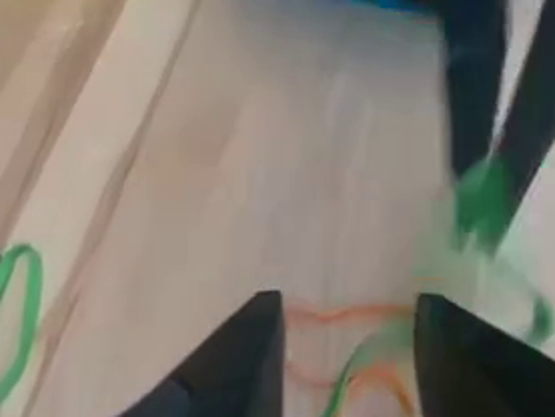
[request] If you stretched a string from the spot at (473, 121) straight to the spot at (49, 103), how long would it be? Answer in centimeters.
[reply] About 29.9 cm.
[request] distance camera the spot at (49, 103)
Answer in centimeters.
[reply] About 37.6 cm.
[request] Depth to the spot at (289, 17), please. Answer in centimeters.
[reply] About 40.6 cm.
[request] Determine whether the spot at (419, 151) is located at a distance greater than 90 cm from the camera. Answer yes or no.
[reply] No.
